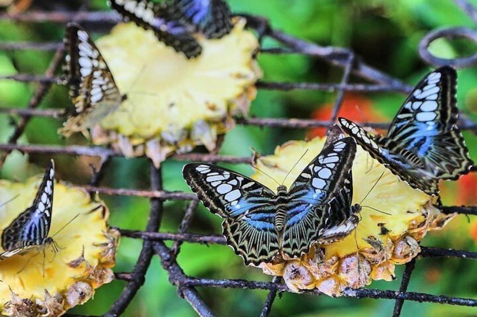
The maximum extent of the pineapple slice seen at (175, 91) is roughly 100 millimeters.
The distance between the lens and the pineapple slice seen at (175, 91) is 506 millimeters.
